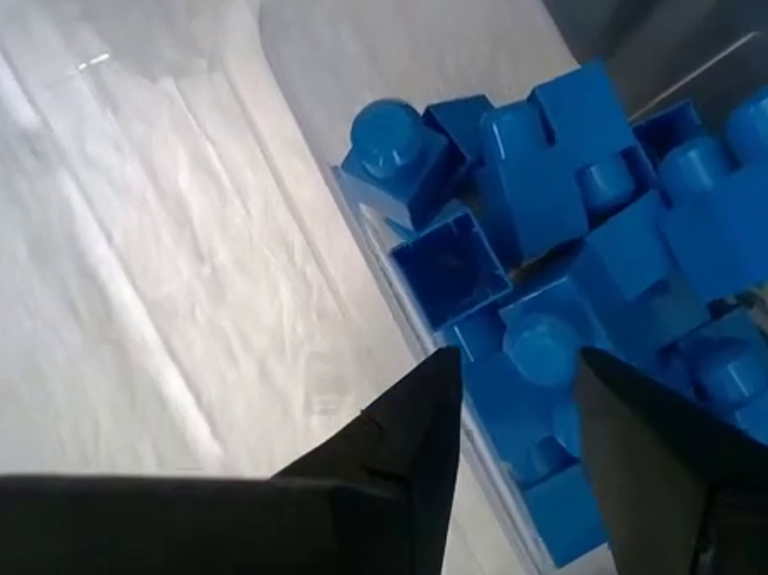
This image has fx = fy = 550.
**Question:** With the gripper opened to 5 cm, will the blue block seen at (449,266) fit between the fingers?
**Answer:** Yes.

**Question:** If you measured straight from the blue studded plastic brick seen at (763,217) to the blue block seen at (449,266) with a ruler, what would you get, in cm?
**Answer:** 10.7 cm.

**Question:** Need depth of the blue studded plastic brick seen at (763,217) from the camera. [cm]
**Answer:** 18.2 cm.

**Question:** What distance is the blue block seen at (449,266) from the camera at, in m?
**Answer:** 0.186 m.

